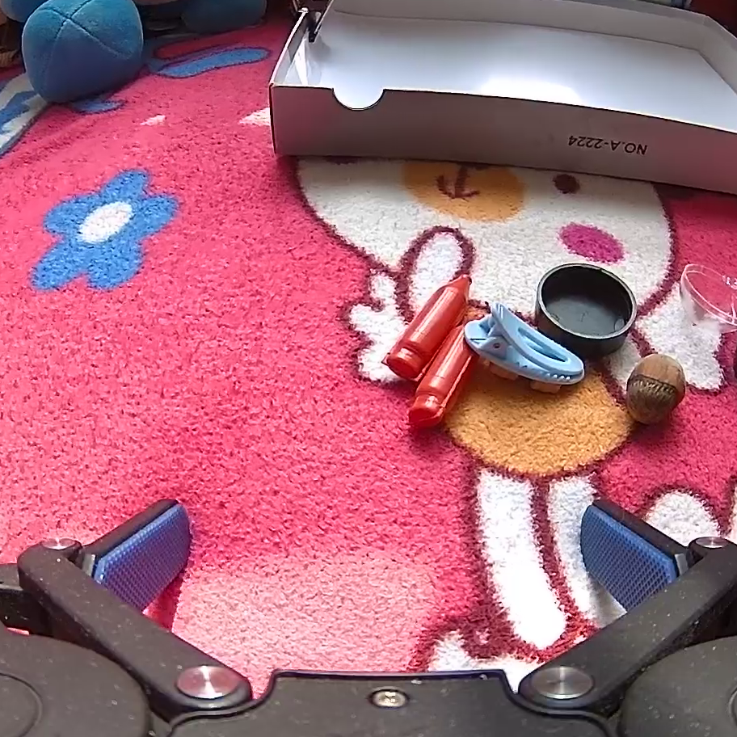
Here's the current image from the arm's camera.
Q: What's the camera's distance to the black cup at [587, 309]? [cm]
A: roughly 19.3 cm
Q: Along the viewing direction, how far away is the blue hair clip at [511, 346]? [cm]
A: roughly 17.0 cm
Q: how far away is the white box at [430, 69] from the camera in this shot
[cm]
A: roughly 32.4 cm
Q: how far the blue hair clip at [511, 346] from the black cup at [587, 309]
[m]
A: roughly 0.041 m
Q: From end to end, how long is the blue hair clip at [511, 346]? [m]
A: roughly 0.034 m
